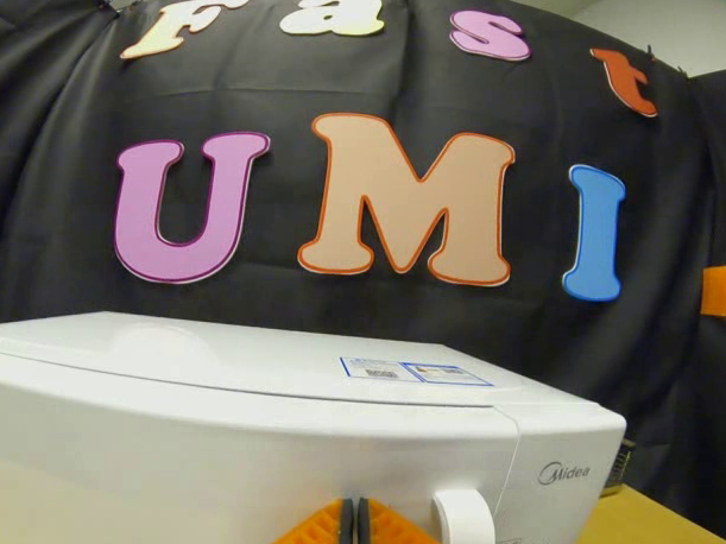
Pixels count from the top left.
| the surface at (x=631, y=542) distance from the surface at (x=553, y=202) | 61.5 centimeters |
| camera-to-surface at (x=574, y=495) distance | 13.6 centimeters |
| more remote of the surface at (x=178, y=244) and the surface at (x=182, y=448) | The surface at (x=178, y=244) |
